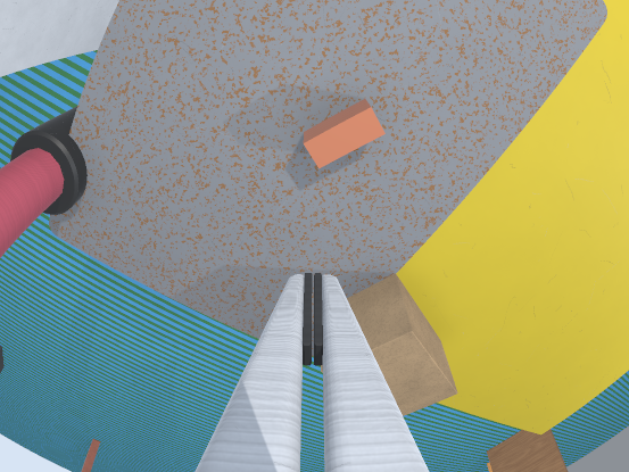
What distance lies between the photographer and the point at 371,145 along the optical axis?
1.004ft

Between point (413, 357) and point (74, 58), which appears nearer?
point (413, 357)

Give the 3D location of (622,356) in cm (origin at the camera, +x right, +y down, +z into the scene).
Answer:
(57.0, 22.3, 50.1)

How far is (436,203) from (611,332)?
16.95 inches

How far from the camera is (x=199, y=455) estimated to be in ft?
7.590

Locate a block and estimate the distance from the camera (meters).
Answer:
[342,133], 0.268 meters

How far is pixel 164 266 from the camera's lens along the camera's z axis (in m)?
0.372

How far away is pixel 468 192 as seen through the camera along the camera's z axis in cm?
32.9

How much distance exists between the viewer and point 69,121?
305mm

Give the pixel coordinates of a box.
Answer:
[403, 345]

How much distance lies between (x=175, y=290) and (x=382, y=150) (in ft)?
0.858

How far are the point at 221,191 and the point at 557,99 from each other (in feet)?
1.060

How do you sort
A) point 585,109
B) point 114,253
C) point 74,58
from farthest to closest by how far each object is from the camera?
point 74,58, point 114,253, point 585,109

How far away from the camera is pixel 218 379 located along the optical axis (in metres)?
1.773

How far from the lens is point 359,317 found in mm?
360

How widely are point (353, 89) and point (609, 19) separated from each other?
0.863 ft

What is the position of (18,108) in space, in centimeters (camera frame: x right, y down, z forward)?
(-108.3, -46.6, 101.4)

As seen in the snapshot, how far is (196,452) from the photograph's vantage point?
2.282m

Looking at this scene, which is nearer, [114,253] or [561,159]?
[561,159]
